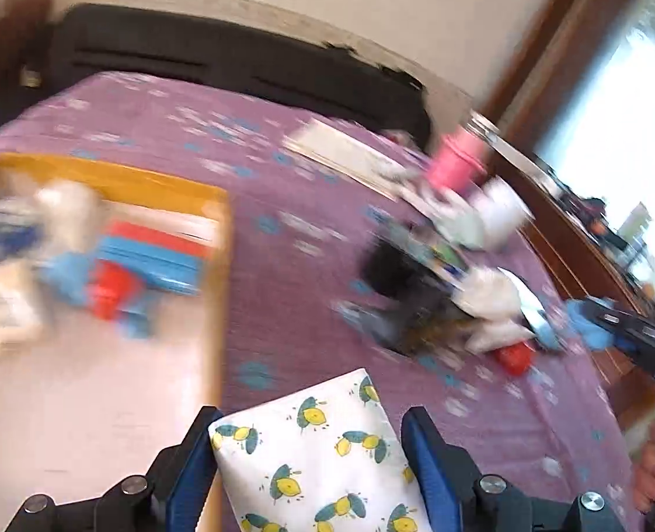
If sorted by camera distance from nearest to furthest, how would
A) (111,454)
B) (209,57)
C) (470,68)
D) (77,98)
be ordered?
(111,454) < (77,98) < (209,57) < (470,68)

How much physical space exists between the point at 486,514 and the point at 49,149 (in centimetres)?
47.3

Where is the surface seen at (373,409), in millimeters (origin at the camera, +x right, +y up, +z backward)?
(14, -44, -103)

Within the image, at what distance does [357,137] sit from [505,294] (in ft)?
1.61

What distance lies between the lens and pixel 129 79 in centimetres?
56.0

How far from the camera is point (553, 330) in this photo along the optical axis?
48.1 cm

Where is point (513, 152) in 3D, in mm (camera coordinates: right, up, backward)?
(771, 499, -1312)

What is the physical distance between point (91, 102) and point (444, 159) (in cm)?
64.2

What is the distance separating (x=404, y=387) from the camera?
0.27m

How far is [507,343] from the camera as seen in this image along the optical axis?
333mm

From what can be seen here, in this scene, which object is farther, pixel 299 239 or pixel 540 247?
pixel 540 247

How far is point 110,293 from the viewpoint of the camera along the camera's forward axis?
0.19 m

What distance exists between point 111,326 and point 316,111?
149.2 cm

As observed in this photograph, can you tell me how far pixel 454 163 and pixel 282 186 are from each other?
0.39m

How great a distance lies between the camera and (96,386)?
16.5 cm

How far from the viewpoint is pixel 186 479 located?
7.1cm

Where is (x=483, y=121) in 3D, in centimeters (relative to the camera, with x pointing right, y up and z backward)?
(30.2, 29.3, -61.9)

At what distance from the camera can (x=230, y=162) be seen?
434 millimetres

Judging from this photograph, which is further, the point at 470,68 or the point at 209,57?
the point at 470,68

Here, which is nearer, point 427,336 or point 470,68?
point 427,336

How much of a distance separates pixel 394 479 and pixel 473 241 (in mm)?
496

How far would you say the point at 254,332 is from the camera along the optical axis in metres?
0.25

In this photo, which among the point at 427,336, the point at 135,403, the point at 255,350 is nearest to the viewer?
the point at 135,403
